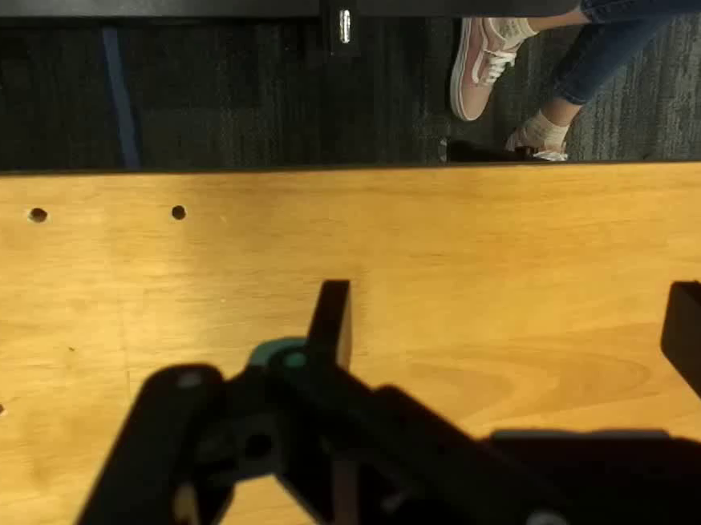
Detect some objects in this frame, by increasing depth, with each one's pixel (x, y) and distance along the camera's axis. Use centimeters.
- pink sneaker: [480, 61]; 109.9 cm
- pink sneaker: [548, 142]; 119.1 cm

